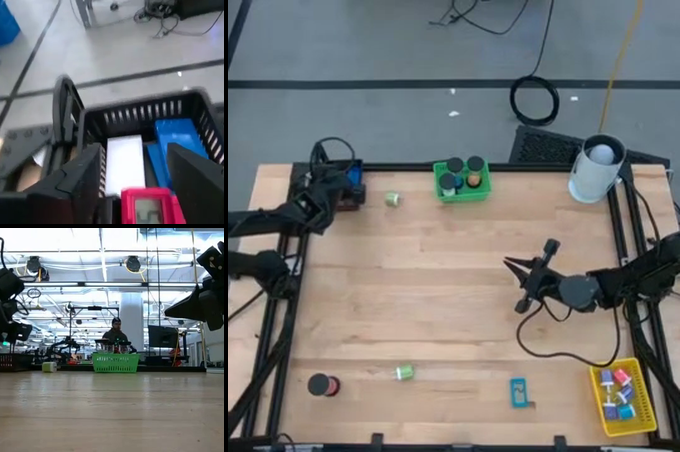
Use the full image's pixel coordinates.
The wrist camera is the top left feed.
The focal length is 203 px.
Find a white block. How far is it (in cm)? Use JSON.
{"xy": [124, 158], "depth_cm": 17.6}
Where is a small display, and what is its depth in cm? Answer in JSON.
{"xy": [145, 205], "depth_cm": 13.8}
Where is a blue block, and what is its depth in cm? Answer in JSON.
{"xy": [178, 134], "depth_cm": 17.3}
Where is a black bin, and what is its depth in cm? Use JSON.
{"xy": [206, 118], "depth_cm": 16.2}
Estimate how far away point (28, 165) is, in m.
0.221
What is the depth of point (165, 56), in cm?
165.7
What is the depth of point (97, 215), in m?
0.138
